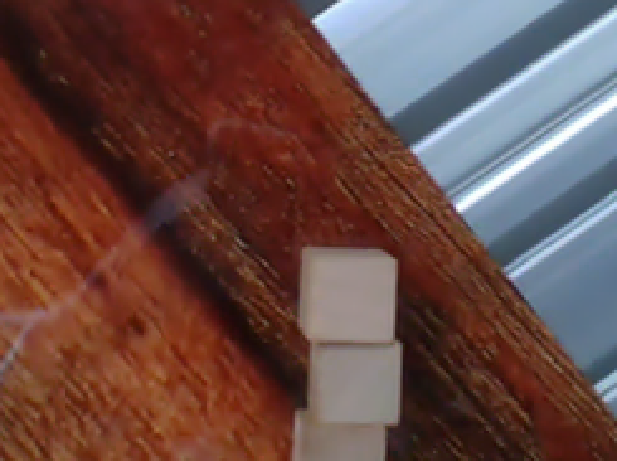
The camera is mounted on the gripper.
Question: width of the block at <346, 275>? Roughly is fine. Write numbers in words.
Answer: Two centimetres

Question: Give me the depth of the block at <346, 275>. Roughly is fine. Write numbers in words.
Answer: Twenty-six centimetres

